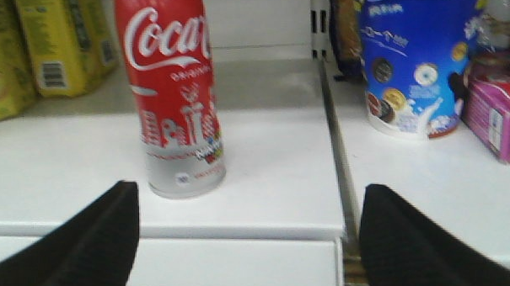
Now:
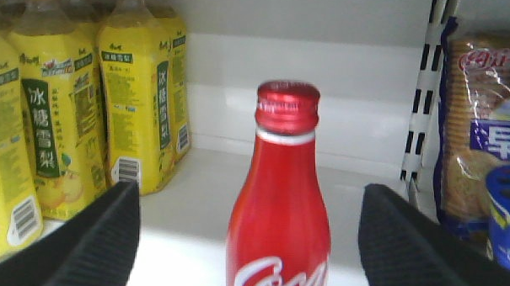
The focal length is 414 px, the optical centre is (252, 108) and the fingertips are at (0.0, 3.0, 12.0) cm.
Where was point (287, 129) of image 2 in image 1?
out of view
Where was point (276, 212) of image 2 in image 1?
out of view
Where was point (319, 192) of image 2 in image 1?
out of view
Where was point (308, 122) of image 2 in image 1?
out of view
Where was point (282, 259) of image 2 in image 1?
[156, 9]
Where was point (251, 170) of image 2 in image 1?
out of view
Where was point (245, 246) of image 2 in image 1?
[125, 7]
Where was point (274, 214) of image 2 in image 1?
out of view
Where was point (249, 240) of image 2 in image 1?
[127, 2]
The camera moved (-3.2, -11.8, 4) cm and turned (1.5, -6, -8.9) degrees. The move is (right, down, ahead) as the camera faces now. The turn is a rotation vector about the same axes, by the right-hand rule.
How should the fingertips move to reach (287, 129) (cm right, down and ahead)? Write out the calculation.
Match in image 1: out of view, so can't triangulate
Depth by eye ≈ 17.5 cm
Right of the camera = (x - centre x) × depth / focal length = (287 - 252) × 17.5 / 414 = 1.5 cm
Down from the camera = (y - centre y) × depth / focal length = (129 - 108) × 17.5 / 414 = 0.9 cm
Offset = (right, down, depth) - fingertips = (1.5, 0.9, 17.5) - (0.0, 3.0, 12.0) = (1.5, -2.1, 5.5) cm
Between the fingers? no
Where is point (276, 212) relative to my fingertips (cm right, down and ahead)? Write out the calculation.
Match in image 1: out of view, so can't triangulate
Depth by eye ≈ 18.3 cm
Right of the camera = (x - centre x) × depth / focal length = (276 - 252) × 18.3 / 414 = 1.1 cm
Down from the camera = (y - centre y) × depth / focal length = (212 - 108) × 18.3 / 414 = 4.6 cm
Offset = (right, down, depth) - fingertips = (1.1, 4.6, 18.3) - (0.0, 3.0, 12.0) = (1.1, 1.6, 6.3) cm
Between the fingers? no
